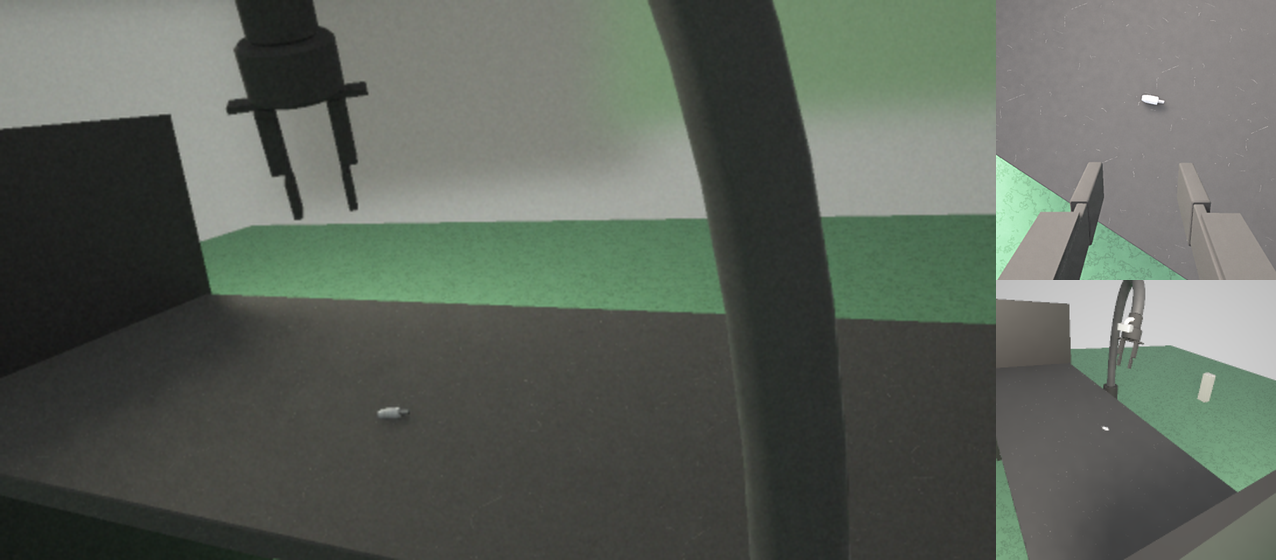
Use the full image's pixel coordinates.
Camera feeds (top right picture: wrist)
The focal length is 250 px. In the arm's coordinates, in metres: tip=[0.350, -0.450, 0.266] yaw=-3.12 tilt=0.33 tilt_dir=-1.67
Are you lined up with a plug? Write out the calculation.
Plug: at (1152, 99)
Spot straight below the gripper: (1134, 152)
Gap right in the image ≈ 0.027 m
Gap up in the image ≈ 0.082 m
Image right, in the arm's axes = (cos(yaw), sin(yaw)) = (cos(-3.12), sin(-3.12)) = (-1.000, -0.022)
Image up, in the arm's axes = (-sin(yaw), cos(yaw)) = (0.022, -1.000)
Move = gap right × image right + gap up × image up = 0.027 × (-1.000, -0.022) + 0.082 × (0.022, -1.000) = (-0.025, -0.083) m
New position = tip + move = (0.350, -0.450) + (-0.025, -0.083) = (0.325, -0.533) m
Distance to move = √((-0.025)² + (-0.083)²) = 0.087 m
Lined up (within 0.02 m)? 0.087 ≥ 0.02, so no
